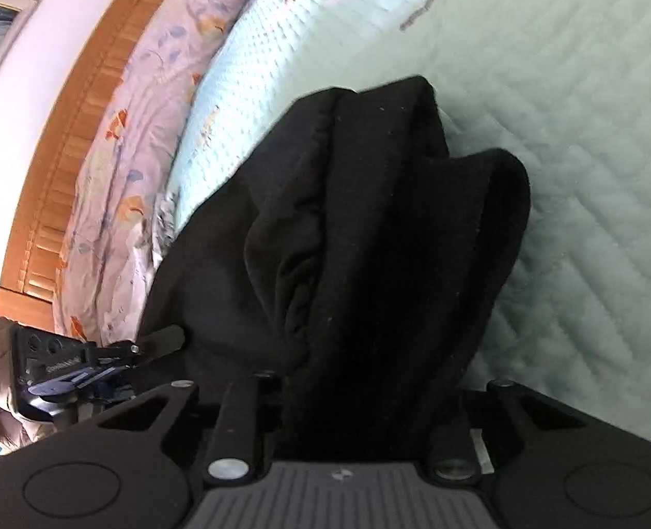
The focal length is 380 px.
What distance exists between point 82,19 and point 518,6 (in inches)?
80.12

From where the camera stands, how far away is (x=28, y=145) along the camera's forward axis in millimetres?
1256

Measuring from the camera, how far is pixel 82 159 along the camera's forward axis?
4.221ft

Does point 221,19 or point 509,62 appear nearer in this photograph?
point 509,62

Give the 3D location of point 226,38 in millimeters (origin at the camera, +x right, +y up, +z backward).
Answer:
(-321, 709, -1038)

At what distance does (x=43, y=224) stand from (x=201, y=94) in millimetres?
842

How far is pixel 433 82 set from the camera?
0.21 meters

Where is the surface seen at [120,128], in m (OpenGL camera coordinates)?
(-0.633, 0.413, -1.011)

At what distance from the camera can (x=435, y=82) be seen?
0.21 m

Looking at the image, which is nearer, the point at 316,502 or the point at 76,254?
the point at 316,502

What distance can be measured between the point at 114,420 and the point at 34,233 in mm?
1550

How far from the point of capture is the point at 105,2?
137.2 centimetres

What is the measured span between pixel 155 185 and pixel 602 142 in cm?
101.5

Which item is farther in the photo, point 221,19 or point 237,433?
point 221,19

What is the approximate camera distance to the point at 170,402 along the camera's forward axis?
8.1cm

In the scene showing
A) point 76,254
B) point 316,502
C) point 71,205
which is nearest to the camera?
point 316,502

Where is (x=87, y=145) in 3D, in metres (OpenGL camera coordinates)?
(-0.966, 0.478, -1.293)

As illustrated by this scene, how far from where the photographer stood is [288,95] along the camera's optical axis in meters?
0.41

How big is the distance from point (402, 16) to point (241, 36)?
0.69 m

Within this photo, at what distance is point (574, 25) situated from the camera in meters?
0.14

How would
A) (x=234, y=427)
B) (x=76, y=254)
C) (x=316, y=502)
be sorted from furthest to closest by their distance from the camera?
(x=76, y=254), (x=234, y=427), (x=316, y=502)

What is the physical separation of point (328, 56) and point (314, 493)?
1.264 ft

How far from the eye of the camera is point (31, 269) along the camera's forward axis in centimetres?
116.8
